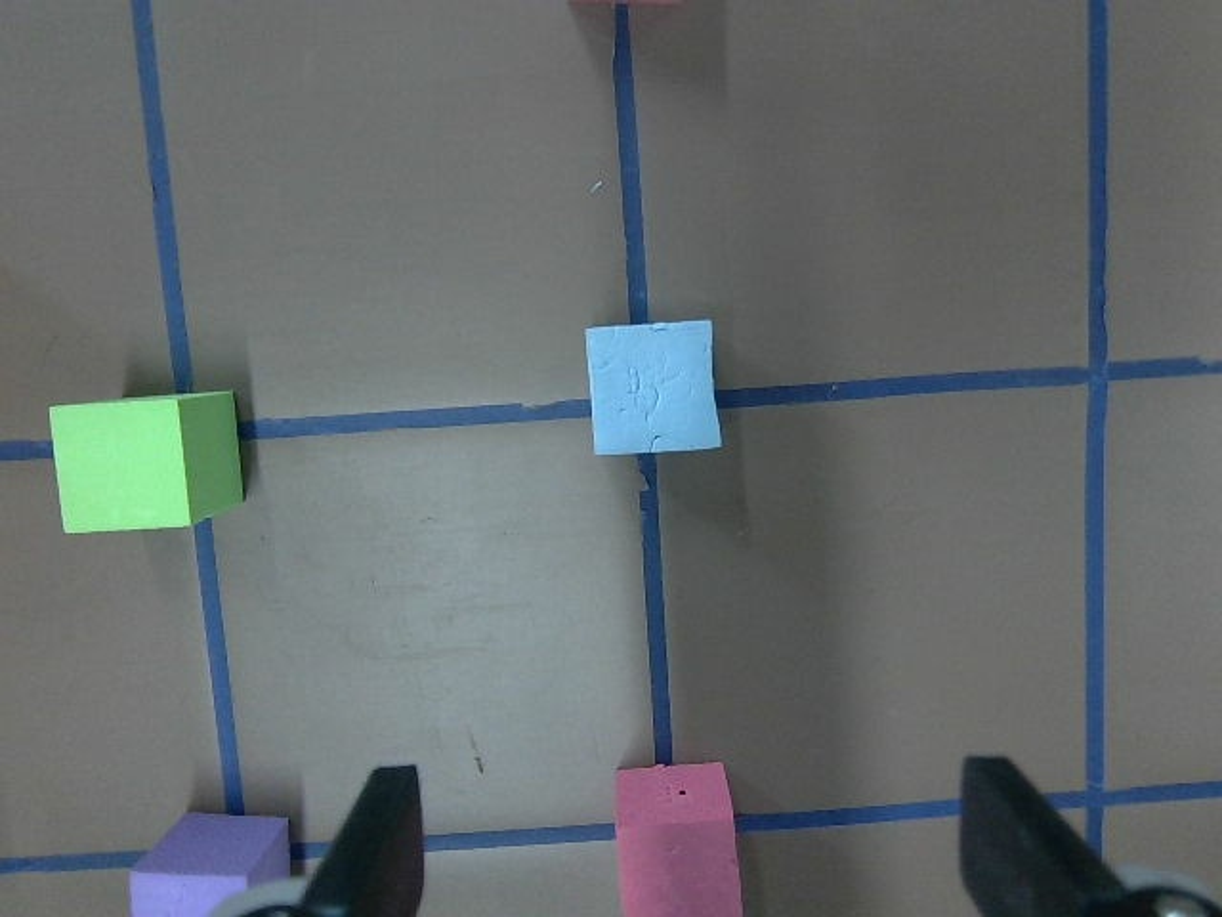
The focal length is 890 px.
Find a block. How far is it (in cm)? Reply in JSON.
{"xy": [142, 463], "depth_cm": 41.1}
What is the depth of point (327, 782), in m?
0.492
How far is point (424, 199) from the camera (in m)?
0.455
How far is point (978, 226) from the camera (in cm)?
45.7
